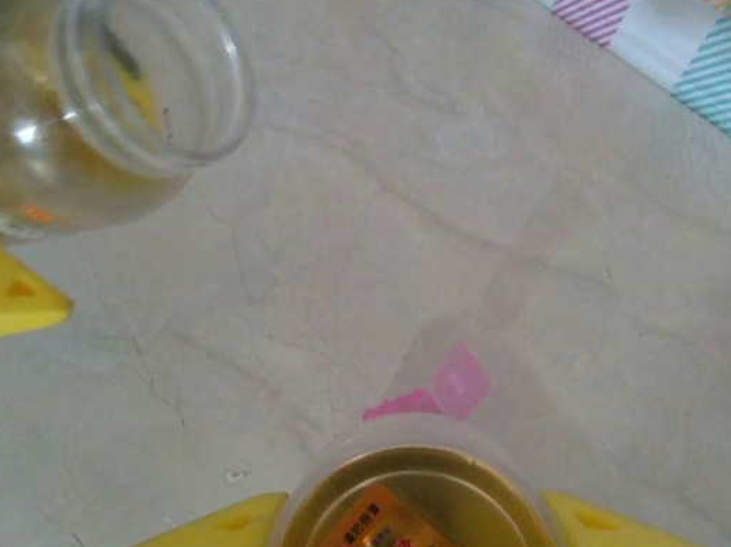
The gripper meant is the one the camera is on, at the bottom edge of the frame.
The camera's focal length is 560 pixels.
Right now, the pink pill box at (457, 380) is nine inches from the gripper tips.
